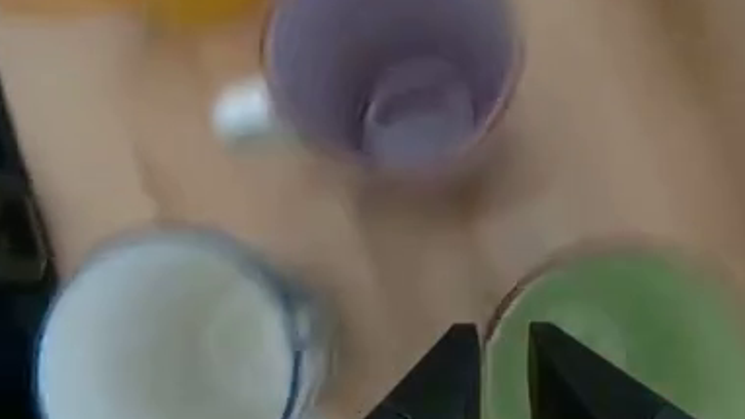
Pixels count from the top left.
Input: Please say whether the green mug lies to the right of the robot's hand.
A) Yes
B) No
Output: A) Yes
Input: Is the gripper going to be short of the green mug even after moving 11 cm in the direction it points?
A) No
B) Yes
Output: A) No
